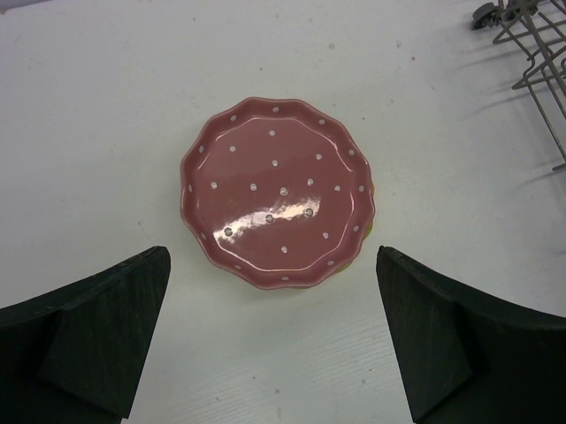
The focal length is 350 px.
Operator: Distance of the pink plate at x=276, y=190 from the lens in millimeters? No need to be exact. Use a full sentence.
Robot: The pink plate at x=276, y=190 lies at roughly 346 millimeters from the camera.
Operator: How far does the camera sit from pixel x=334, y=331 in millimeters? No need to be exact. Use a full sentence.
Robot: Seen from the camera, pixel x=334, y=331 lies at a depth of 371 millimeters.
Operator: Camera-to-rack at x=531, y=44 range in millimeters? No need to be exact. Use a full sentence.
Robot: Relative to the camera, the rack at x=531, y=44 sits at a depth of 462 millimeters.
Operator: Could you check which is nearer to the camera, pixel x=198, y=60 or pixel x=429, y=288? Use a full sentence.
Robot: The nearer to the camera, of pixel x=198, y=60 and pixel x=429, y=288, is pixel x=429, y=288.
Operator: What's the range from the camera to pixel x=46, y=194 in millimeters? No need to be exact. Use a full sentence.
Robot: The range from the camera to pixel x=46, y=194 is 378 millimeters.
